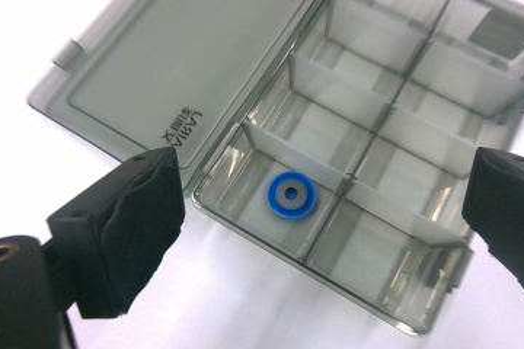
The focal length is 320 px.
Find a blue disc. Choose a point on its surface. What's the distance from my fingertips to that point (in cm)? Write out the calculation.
Where the fingertips would meet: pixel (331, 180), depth ≈ 11.2 cm
Blue disc: pixel (290, 195), depth ≈ 19.6 cm
Forward = object depth - fingertip depth = 19.6 - 11.2 = 8.4 cm
Right of the fingertips ≈ -1.8 cm
Down from the fingertips ≈ 1.1 cm
Total distance = sqrt(forward^2 + right^2 + down^2) = sqrt(8.4^2 + (-1.8)^2 + 1.1^2) = 8.7 cm
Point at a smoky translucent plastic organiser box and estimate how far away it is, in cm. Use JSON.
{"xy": [355, 92], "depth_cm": 18.1}
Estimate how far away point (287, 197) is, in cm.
19.5
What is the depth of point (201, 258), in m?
0.191
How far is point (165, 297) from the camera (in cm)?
18.4
